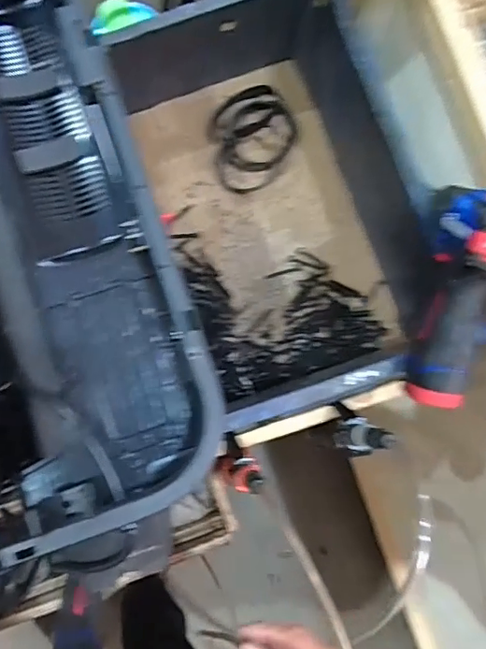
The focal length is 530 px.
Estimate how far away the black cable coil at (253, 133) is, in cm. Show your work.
Opposite edges: (252, 86), (252, 192)
Real span: about 14.6 cm
Apparent span = 192 - 86 = 106 px
Depth = focal length * real span / apparent span = 530 * 14.6 / 106 = 73.0 cm
